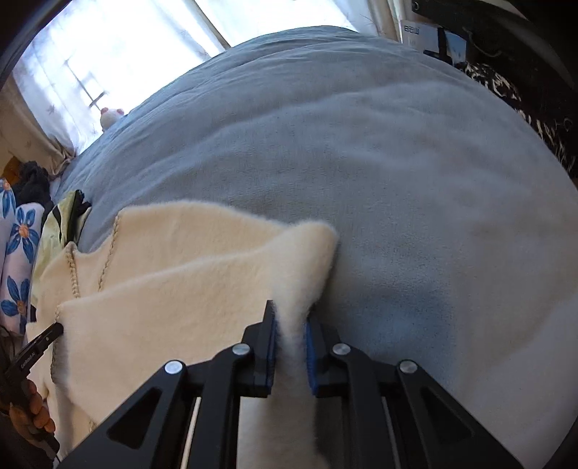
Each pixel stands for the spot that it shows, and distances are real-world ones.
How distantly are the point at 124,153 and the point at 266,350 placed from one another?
51.7 cm

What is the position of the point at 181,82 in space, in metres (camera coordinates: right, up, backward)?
(-0.370, 0.570, -0.527)

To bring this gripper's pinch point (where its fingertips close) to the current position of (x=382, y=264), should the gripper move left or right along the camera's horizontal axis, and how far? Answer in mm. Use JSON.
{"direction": "right", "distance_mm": 59}

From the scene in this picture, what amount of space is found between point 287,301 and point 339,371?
5.4 centimetres

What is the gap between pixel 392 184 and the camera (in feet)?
0.521

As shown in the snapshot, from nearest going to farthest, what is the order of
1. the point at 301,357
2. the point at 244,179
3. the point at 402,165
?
the point at 301,357, the point at 402,165, the point at 244,179

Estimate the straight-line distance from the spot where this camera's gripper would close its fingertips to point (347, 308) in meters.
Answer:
0.034

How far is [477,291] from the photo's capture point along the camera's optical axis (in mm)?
105

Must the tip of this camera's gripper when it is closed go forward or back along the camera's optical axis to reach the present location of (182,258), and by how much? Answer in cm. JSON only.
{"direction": "forward", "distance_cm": 4.0}

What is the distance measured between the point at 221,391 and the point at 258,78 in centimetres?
45.1

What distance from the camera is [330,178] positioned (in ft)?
0.582

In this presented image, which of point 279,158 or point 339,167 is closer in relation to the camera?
point 339,167

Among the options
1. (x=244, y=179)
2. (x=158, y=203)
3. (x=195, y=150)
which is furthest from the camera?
(x=195, y=150)

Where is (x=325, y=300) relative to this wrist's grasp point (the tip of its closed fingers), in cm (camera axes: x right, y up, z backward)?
(2.1, 0.4, -0.7)

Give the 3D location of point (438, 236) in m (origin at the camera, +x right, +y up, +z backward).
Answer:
(0.103, 0.009, -0.130)

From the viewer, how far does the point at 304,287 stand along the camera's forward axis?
123 mm

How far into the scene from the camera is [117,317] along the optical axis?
160mm

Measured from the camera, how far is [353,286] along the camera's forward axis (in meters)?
0.135

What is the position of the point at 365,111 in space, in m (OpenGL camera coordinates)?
(0.088, 0.161, -0.212)

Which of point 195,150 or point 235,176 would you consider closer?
point 235,176

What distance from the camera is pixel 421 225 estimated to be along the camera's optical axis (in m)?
0.137

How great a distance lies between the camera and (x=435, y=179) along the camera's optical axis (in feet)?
0.490

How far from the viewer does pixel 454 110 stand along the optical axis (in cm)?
17.8

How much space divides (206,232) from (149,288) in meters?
0.071

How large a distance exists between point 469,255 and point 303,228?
0.119 meters

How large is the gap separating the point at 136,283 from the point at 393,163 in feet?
0.848

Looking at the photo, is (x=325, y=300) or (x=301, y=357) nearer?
(x=301, y=357)
